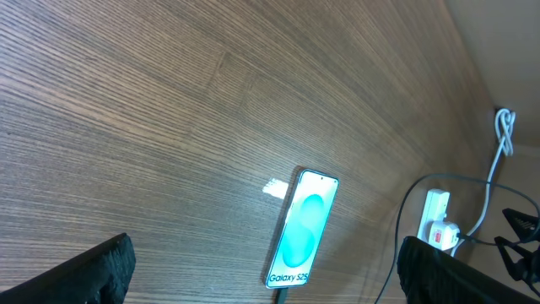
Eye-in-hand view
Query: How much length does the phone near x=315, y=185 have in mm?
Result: 145 millimetres
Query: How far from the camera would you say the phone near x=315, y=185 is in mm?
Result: 330 millimetres
